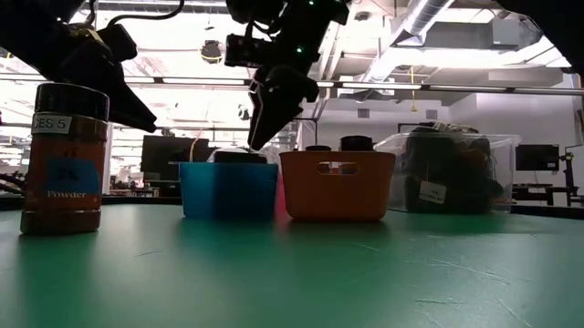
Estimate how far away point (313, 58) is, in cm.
38.3
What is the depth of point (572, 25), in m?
0.369
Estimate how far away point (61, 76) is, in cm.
31.0
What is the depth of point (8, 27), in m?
0.344
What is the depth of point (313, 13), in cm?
36.7
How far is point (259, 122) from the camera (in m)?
0.364
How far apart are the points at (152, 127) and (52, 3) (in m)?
0.183
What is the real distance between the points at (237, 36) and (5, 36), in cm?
27.4
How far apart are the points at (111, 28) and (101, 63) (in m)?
0.074
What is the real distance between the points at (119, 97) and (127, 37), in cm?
8.9
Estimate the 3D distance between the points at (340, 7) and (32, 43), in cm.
37.3
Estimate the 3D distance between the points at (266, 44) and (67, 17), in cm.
25.7
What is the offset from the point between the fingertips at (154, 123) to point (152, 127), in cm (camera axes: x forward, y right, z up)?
2.5, -1.4, -0.2
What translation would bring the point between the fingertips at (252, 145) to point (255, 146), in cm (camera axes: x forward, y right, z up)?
-2.9, 0.7, -0.3
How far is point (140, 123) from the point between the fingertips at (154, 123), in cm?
3.5
